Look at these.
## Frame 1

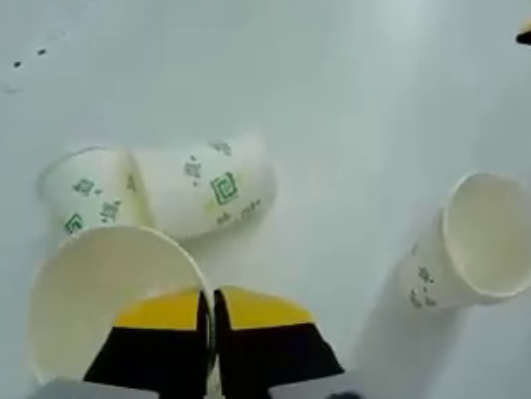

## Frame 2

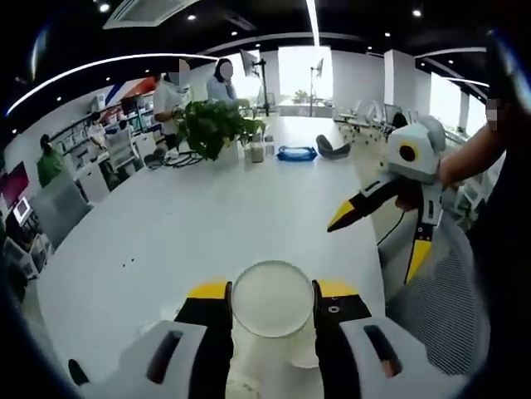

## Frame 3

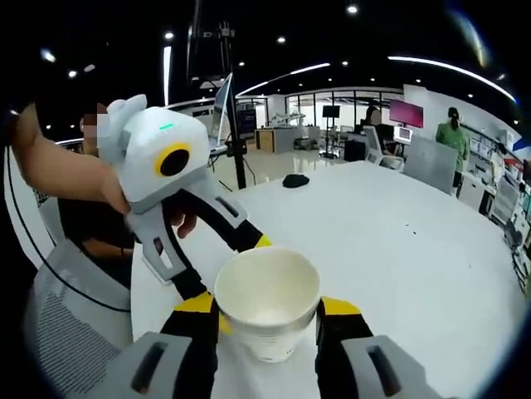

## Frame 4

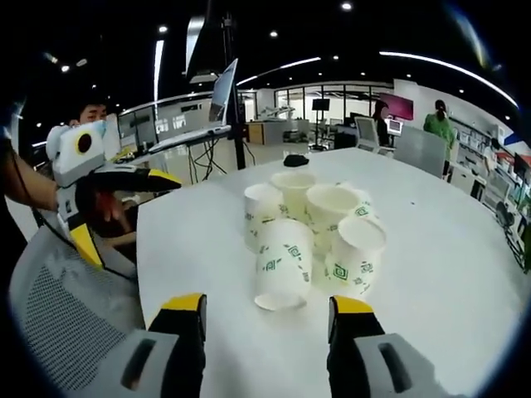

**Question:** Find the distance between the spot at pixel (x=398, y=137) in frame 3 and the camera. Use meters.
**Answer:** 1.929

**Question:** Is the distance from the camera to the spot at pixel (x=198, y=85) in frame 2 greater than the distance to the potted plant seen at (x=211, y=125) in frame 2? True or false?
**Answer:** true

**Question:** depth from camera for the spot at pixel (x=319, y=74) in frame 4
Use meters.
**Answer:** 3.936

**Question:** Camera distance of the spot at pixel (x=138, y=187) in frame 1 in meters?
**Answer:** 0.212

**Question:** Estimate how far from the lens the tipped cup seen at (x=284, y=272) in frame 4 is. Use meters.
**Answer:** 0.153

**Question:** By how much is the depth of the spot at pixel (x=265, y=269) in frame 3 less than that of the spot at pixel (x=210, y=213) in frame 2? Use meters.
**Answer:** 0.371

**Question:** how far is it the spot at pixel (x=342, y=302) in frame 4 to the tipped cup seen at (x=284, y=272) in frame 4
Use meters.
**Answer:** 0.070

